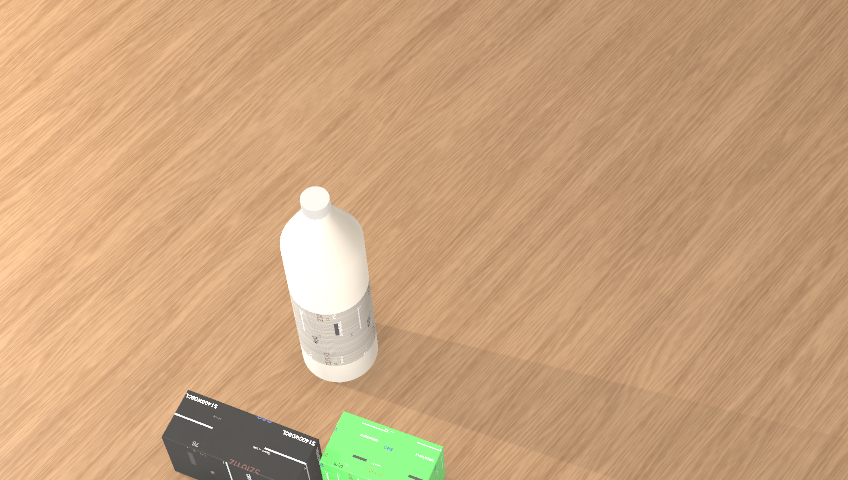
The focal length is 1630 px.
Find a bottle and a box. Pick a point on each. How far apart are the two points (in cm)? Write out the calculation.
Bottle: at (329, 288), depth ≈ 169.5 cm
Box: at (236, 444), depth ≈ 173.5 cm
Offset in the image plane ≈ 19.6 cm
Depth offset = 173.5 - 169.5 = 4.0 cm
Straight-line distance = √(offset in the image plane² + depth offset²) = √(19.6² + 4.0²) = 20.0 cm
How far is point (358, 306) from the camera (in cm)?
175.3
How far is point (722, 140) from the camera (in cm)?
203.2
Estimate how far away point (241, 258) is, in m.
1.966
